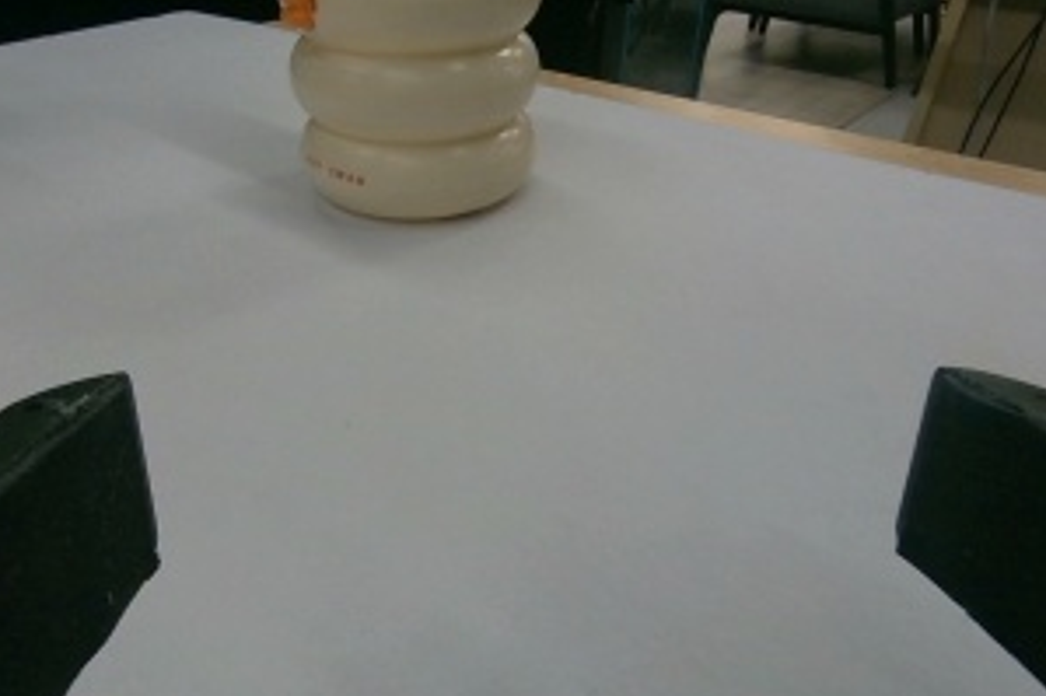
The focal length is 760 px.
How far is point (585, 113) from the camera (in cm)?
43.4
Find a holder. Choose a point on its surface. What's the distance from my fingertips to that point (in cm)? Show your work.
Where the fingertips would meet: at (531, 456), depth ≈ 11.2 cm
Holder: at (418, 106), depth ≈ 28.5 cm
Forward = object depth - fingertip depth = 28.5 - 11.2 = 17.3 cm
Right of the fingertips ≈ -2.9 cm
Down from the fingertips ≈ -12.1 cm
Total distance = √(forward² + right² + down²) = √(17.3² + (-2.9)² + (-12.1)²) = 21.3 cm
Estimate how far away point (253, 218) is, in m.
0.322
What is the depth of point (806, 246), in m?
0.300
